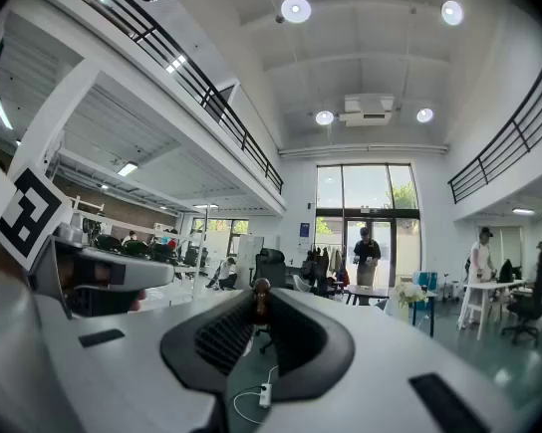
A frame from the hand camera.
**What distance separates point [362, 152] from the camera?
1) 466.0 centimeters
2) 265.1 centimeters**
1

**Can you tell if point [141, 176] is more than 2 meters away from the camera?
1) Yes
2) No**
1

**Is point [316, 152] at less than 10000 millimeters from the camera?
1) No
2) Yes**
2

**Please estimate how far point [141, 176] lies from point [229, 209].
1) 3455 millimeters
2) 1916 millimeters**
1

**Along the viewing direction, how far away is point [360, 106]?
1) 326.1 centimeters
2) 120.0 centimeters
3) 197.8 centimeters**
1

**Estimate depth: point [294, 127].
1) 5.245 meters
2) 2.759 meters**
1

